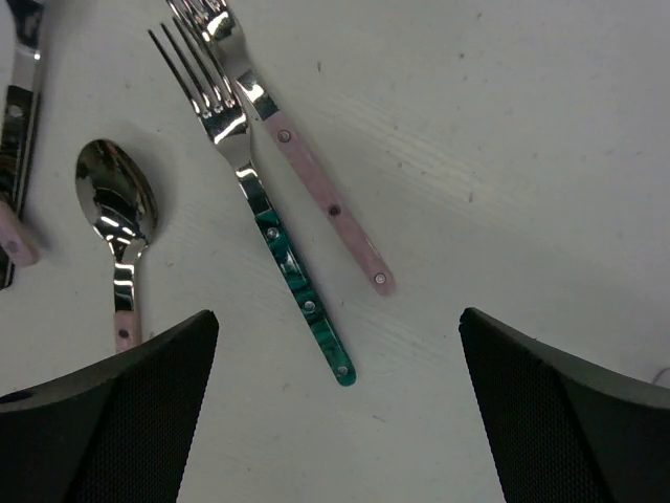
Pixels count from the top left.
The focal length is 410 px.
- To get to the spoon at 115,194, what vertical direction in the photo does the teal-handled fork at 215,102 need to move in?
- Down.
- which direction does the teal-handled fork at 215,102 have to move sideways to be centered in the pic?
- Right.
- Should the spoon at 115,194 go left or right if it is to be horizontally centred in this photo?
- Right.
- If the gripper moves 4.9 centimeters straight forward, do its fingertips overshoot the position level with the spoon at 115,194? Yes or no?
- No.
